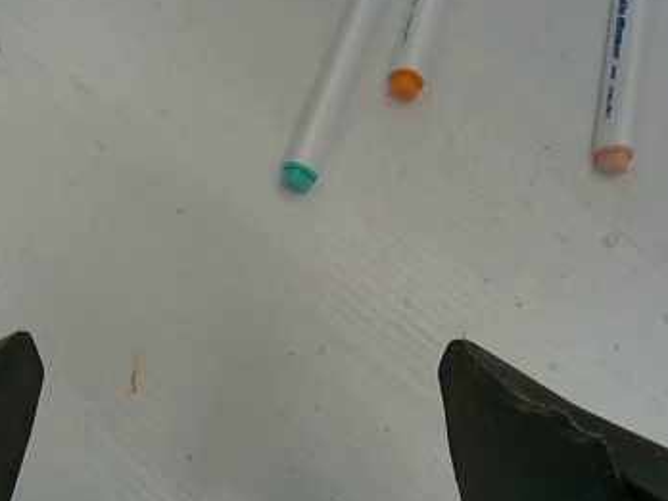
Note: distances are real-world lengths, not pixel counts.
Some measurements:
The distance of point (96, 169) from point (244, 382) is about 0.095 m.
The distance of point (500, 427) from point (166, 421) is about 0.166 m.
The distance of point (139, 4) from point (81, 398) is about 0.149 m.
